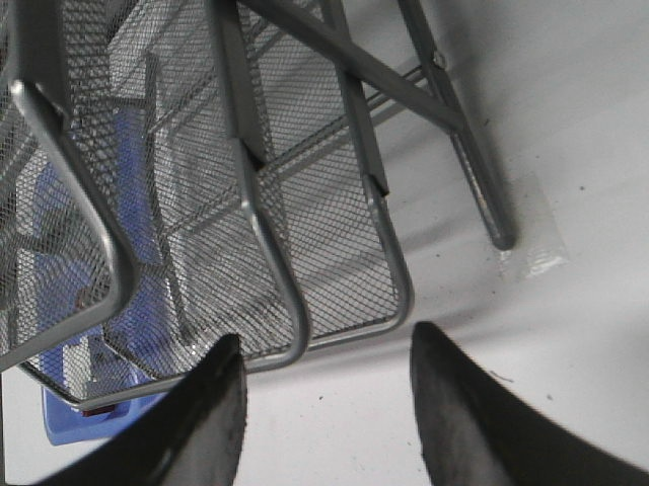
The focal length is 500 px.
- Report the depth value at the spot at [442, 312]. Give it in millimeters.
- Close to 246 millimeters.
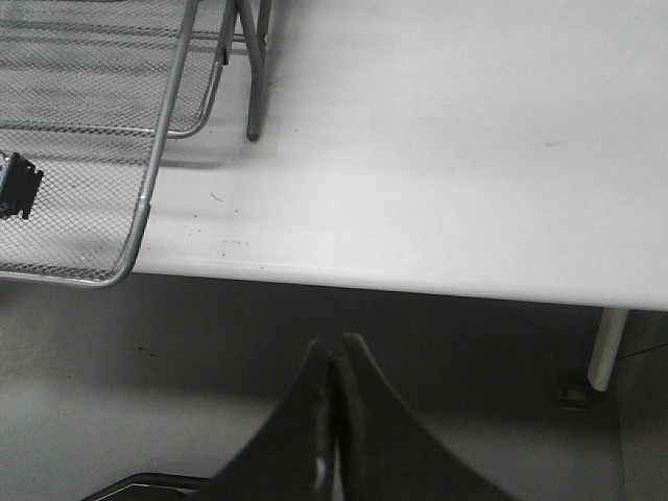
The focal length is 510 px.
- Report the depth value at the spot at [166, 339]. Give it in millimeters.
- Close to 1137 millimeters.
